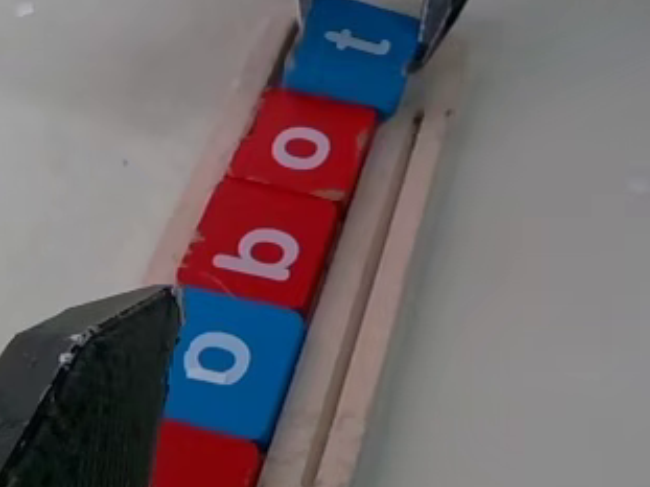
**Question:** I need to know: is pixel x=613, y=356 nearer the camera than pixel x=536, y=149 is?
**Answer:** yes

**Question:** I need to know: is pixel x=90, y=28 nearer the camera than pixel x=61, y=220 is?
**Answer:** no

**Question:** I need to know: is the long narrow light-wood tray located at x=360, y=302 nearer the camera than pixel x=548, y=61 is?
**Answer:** yes

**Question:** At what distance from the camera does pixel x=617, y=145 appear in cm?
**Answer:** Looks like 21.7cm.

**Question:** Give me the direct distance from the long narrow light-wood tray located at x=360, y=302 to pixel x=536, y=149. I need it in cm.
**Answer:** About 6.7cm.

